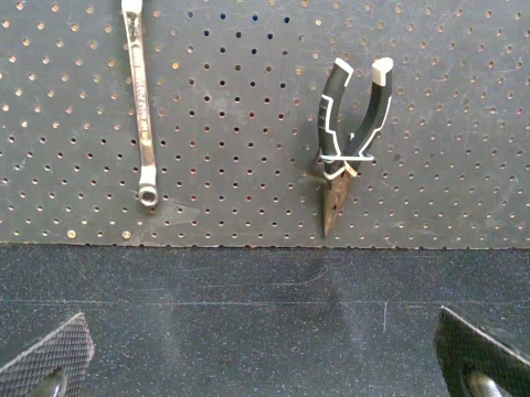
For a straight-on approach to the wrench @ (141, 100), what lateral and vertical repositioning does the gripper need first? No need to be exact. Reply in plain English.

11 cm to the left and 2 cm up in the tool frame.

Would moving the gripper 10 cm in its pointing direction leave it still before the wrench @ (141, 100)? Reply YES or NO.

YES

